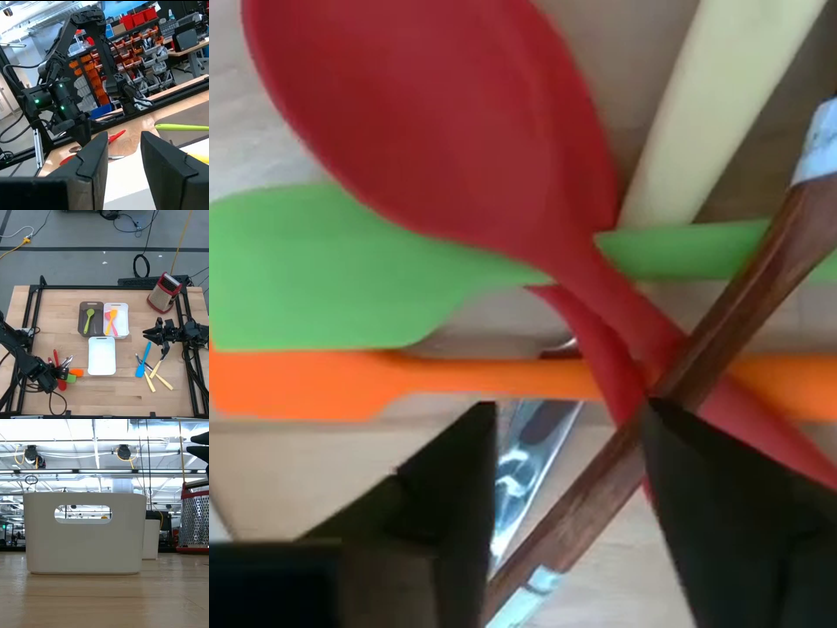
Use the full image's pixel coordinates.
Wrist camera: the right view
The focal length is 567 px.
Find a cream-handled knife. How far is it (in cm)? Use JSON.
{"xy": [719, 88], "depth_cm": 10.0}
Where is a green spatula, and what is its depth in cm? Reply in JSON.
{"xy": [353, 271], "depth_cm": 12.2}
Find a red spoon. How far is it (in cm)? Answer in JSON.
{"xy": [457, 157], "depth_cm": 10.6}
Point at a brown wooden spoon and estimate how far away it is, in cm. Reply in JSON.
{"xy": [789, 227], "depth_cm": 10.0}
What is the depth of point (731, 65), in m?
0.097
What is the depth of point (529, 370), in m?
0.143
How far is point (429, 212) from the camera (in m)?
0.107
